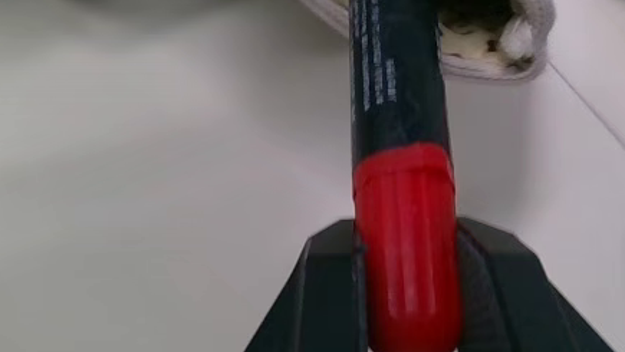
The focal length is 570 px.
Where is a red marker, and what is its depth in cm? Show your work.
Pixel: (403, 167)
Opposite edges: (353, 112), (444, 107)
Size in pixels = √((444 - 353)² + (112 - 107)²) = 91 px
Physical size ≈ 1.6 cm
Distance = focal length · physical size / size in pixels = 570 · 1.6 / 91 = 10.0 cm
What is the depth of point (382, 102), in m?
0.102
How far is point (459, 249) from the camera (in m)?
0.088
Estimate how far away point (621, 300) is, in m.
0.194
